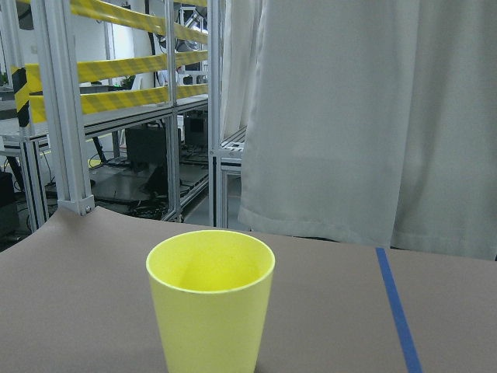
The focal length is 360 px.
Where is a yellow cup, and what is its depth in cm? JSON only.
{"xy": [211, 276], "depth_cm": 26.1}
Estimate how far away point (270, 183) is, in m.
1.021
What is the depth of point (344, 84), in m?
0.924
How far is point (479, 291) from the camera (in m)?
0.355
